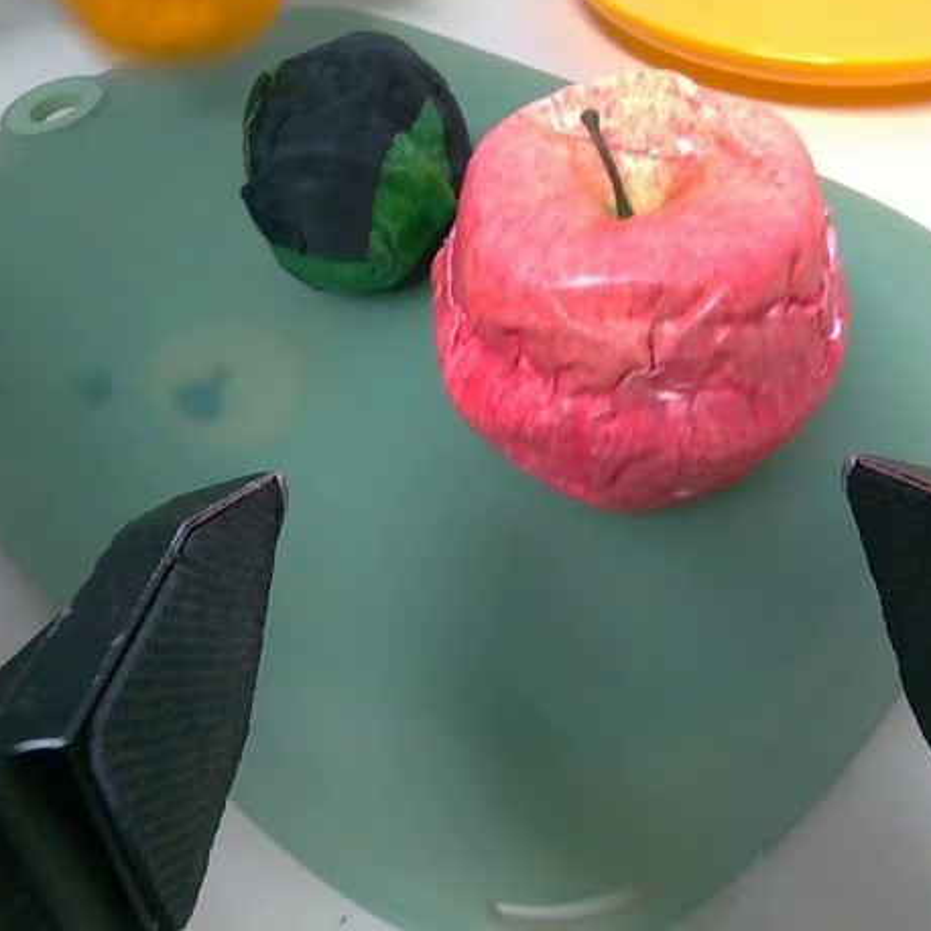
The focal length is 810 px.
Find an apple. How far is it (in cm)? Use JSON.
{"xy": [645, 309], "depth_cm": 12.0}
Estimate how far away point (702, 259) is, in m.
0.117
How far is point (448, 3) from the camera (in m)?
0.306
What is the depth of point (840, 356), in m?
0.142
